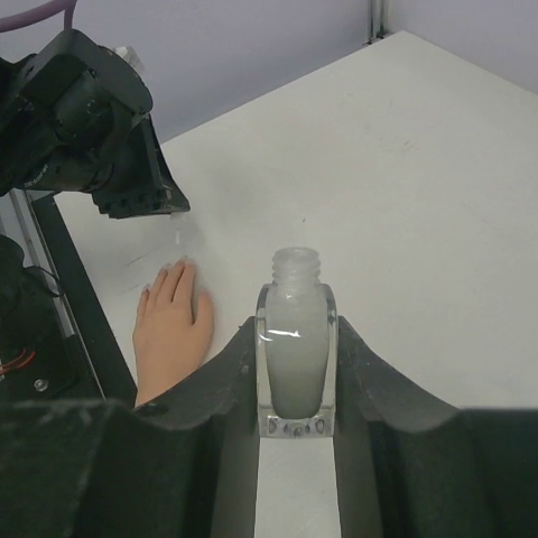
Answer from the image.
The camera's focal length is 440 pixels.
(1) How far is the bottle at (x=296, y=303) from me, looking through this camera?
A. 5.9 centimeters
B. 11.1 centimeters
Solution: B. 11.1 centimeters
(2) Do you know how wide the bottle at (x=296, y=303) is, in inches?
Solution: 0.6 inches
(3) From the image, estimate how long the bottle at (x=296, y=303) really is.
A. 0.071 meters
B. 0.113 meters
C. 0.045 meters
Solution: C. 0.045 meters
